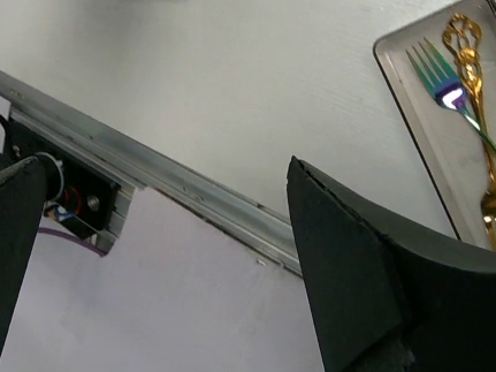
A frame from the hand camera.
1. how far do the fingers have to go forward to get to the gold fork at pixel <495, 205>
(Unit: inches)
3.5 inches
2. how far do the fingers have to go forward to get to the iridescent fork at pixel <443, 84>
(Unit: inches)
6.6 inches
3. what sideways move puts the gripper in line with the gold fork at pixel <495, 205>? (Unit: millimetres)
251 millimetres to the right
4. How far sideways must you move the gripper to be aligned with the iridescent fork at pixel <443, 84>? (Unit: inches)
8.4 inches to the right
